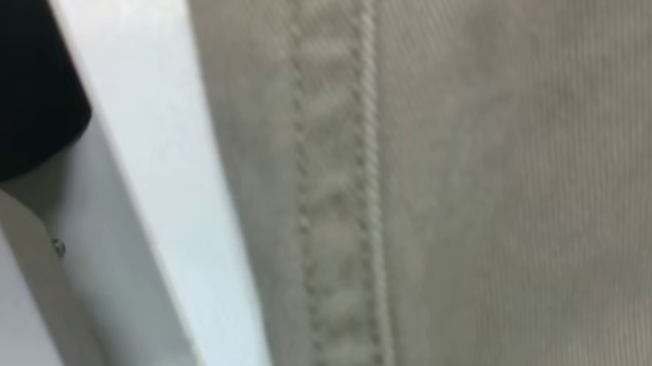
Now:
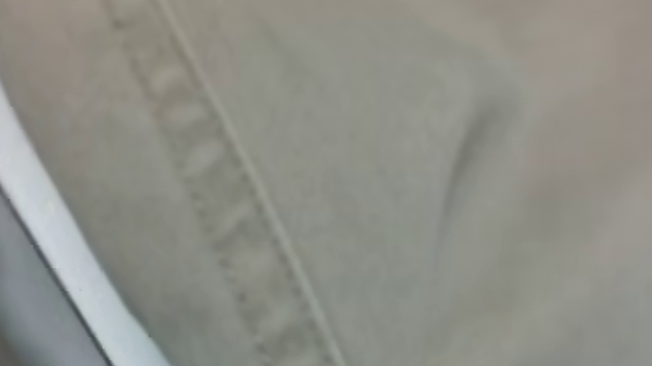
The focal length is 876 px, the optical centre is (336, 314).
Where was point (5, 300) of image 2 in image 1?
[83, 228]
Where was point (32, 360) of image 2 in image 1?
[105, 311]
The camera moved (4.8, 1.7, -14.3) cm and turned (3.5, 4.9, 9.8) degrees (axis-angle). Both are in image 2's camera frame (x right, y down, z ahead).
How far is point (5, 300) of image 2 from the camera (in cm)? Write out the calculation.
Match in image 1: (83, 228)
Lens distortion: small
With the camera's turn undone = (83, 228) rotated by (-3.5, -4.9, -9.8) degrees = (-6, 332)
Disparity in y = 332 - 300 = 32 px
Pixels from centre = 332 - 314 = 18 px
Depth = (focal length * move down - pixels from centre * move ahead) / disparity = (876 * 1.7 - 18 * (-14.3)) / 32 = (1489.2 - (-257.4)) / 32 = 1746.6 / 32 = 54.6 cm
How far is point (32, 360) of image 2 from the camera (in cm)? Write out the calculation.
Match in image 1: (105, 311)
Lens distortion: small
With the camera's turn undone = (105, 311) rotated by (-3.5, -4.9, -9.8) degrees = (30, 412)
Disparity in y = 412 - 360 = 52 px
Pixels from centre = 412 - 314 = 98 px
Depth = (focal length * move down - pixels from centre * move ahead) / disparity = (876 * 1.7 - 98 * (-14.3)) / 52 = (1489.2 - (-1401.4)) / 52 = 2890.6 / 52 = 55.6 cm
